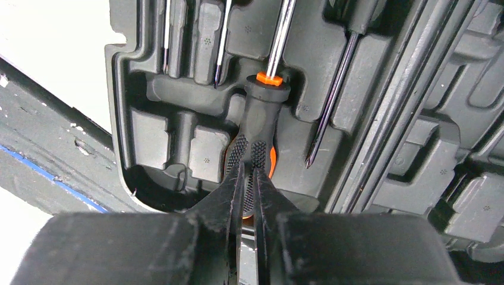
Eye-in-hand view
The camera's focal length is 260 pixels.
1. I want to know the distance between the gripper fingertips and the long metal shaft at column 354, row 35.
1. 17 centimeters
2. 3 centimeters
3. 9 centimeters
4. 5 centimeters
3. 9 centimeters
2. From this vantage point, how far off is the large orange-handled screwdriver at column 251, row 149?
1. 4 centimeters
2. 7 centimeters
3. 30 centimeters
4. 15 centimeters
4. 15 centimeters
3. Is my end effector aligned on the large orange-handled screwdriver at column 251, row 149 inside 2 centimeters?
1. Yes
2. No
1. Yes
